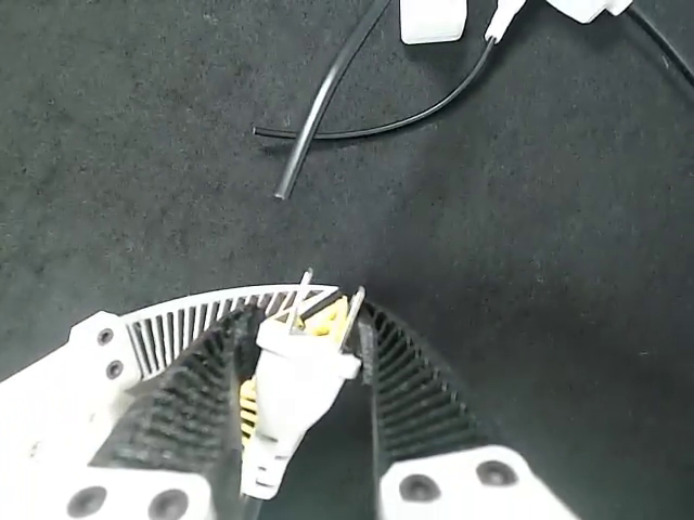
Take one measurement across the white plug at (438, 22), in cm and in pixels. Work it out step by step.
Physical size: about 2.8 cm
Edges: (400, 22), (465, 22)
Size in pixels = 465 - 400 = 65 px
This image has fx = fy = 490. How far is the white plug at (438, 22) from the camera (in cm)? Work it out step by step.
Depth = focal length * physical size / size in pixels = 490 * 2.8 / 65 = 21.1 cm
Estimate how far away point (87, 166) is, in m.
0.246
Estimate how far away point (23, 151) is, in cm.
24.9
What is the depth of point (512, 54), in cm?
23.1
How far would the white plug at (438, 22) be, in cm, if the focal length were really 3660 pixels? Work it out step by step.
Depth = focal length * physical size / size in pixels = 3660 * 2.8 / 65 = 157.7 cm
